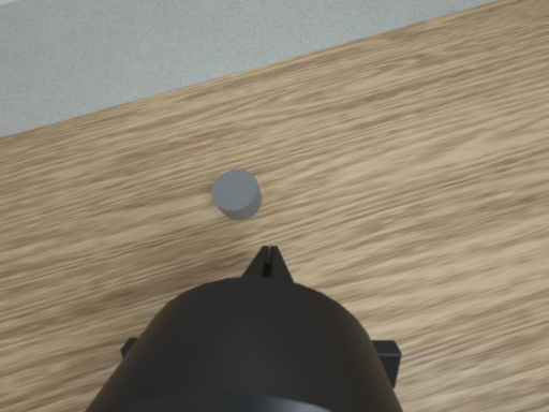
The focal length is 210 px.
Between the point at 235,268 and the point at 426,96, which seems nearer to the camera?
the point at 235,268

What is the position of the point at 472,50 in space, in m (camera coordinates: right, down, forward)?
(0.303, -0.237, 0.317)

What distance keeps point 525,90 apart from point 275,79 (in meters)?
0.343

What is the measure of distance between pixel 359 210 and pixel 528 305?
157 millimetres

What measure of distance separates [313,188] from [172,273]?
0.603 feet

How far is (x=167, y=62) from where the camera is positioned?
188.4 cm

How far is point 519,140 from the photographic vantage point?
0.246 meters

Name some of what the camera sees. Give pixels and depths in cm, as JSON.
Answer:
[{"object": "cap", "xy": [237, 194], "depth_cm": 22.0}]

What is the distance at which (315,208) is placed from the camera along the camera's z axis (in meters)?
0.236

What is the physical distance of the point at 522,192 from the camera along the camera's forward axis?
0.721 feet

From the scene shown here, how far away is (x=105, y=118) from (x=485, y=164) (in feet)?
1.757

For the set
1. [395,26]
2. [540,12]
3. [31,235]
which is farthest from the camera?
[395,26]

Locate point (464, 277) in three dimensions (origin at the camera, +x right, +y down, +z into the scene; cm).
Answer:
(17.7, 6.6, 19.3)

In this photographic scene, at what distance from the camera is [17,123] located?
1.735 m

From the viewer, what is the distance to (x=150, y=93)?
1.722 meters

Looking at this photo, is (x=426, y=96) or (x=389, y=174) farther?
(x=426, y=96)

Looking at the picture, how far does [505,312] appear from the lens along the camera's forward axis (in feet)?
0.586

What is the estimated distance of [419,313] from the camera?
0.606ft
